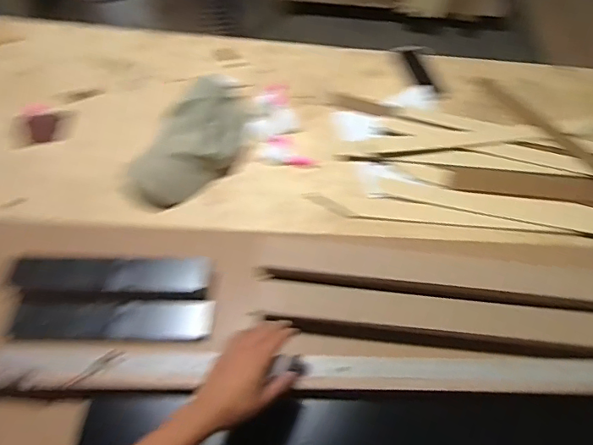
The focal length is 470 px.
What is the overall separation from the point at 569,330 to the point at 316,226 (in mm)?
463

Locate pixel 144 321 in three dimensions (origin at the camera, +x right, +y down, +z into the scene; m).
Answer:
(-0.239, 0.158, 0.796)

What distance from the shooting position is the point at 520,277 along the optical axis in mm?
755

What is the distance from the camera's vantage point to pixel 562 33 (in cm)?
229.9

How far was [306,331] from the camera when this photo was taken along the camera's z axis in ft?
2.506

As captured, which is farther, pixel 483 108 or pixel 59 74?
pixel 59 74

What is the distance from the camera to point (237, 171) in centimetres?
95.8

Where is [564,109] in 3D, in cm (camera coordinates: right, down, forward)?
(60.4, -25.5, 99.7)

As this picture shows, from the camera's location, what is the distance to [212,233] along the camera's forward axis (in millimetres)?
812

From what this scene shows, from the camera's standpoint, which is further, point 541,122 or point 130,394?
point 541,122

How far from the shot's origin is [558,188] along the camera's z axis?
87.3cm

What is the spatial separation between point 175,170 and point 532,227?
676 mm

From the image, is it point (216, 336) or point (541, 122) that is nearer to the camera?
point (216, 336)

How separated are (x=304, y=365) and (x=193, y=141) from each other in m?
0.471

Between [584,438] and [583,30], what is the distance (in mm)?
2278

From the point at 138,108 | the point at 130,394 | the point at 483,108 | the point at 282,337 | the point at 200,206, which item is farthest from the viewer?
the point at 138,108

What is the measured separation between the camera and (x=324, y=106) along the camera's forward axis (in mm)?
1037

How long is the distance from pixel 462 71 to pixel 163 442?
972 mm

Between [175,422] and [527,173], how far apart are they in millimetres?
763

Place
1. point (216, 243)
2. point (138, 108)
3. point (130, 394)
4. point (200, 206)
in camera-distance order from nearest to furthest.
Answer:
point (130, 394) < point (216, 243) < point (200, 206) < point (138, 108)

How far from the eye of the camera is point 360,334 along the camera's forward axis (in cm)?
77.3

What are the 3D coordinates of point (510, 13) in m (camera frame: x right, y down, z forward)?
(1.168, -1.141, 2.455)

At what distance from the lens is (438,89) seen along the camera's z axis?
1046mm
